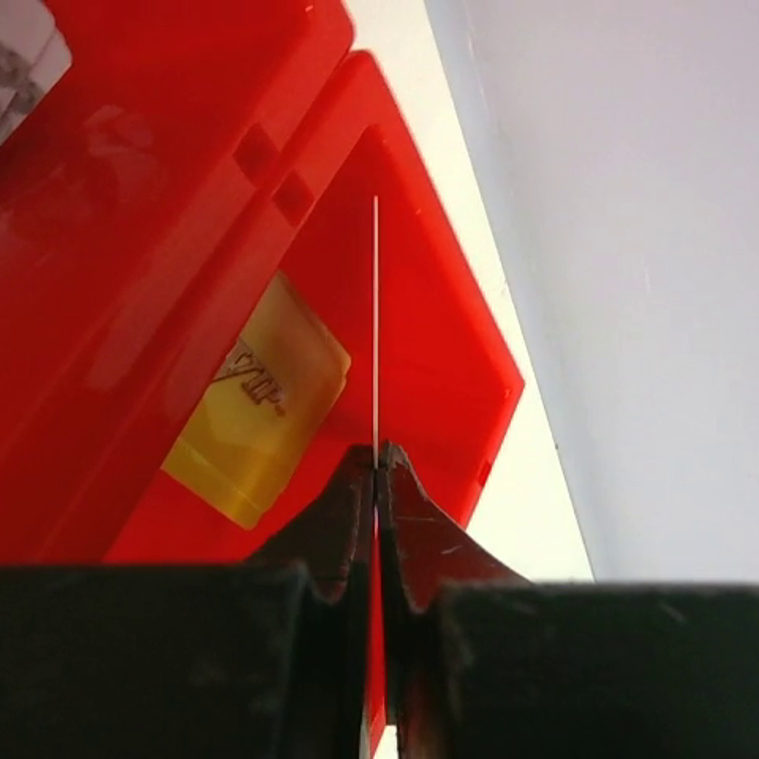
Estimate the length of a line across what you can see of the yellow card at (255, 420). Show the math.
True span ≈ 6.6 cm
Edges: (207, 502), (318, 317)
Span in the image = √((318 − 207)² + (502 − 317)²) = 216 px
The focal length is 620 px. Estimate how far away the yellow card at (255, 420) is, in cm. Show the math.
Depth = focal length × true span / span in the image = 620 × 6.6 / 216 = 18.9 cm
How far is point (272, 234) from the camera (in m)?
0.100
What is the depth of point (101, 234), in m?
0.093
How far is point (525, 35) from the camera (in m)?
0.252
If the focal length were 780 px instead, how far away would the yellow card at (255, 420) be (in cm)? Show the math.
Depth = focal length × true span / span in the image = 780 × 6.6 / 216 = 23.8 cm
